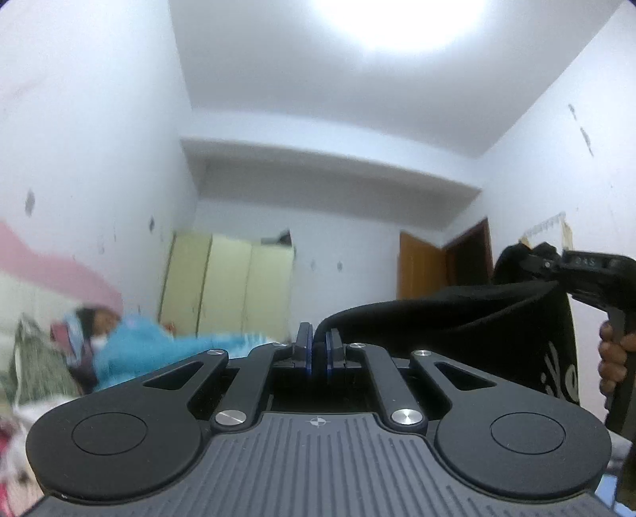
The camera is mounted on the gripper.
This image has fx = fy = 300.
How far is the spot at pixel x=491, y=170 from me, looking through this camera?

Roughly 2.18 m.

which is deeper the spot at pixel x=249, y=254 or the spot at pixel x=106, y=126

The spot at pixel x=249, y=254.

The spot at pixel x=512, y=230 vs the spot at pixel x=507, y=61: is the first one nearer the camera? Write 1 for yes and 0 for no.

0

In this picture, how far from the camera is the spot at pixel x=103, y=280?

Roughly 1.21 m.

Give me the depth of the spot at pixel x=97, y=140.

Roughly 1.04 m.

